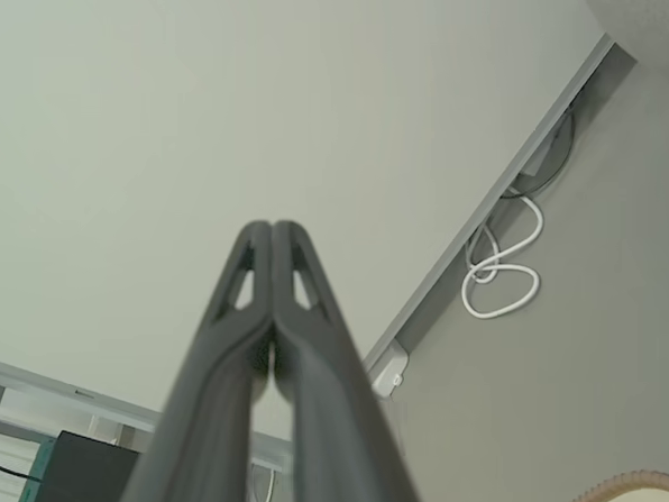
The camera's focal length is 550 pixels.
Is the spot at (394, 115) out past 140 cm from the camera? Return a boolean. False
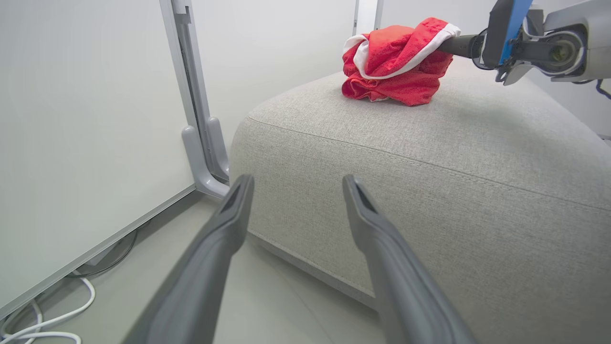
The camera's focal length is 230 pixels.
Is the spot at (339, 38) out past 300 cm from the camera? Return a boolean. False
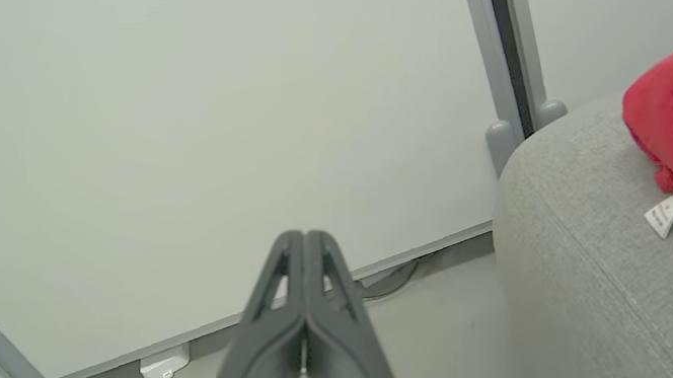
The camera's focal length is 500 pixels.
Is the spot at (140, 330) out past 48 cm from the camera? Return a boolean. True
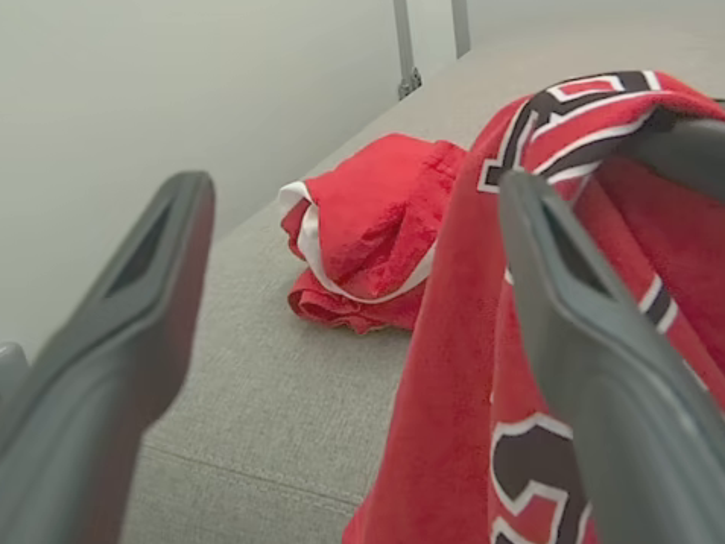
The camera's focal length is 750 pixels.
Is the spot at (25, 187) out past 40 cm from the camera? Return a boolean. True
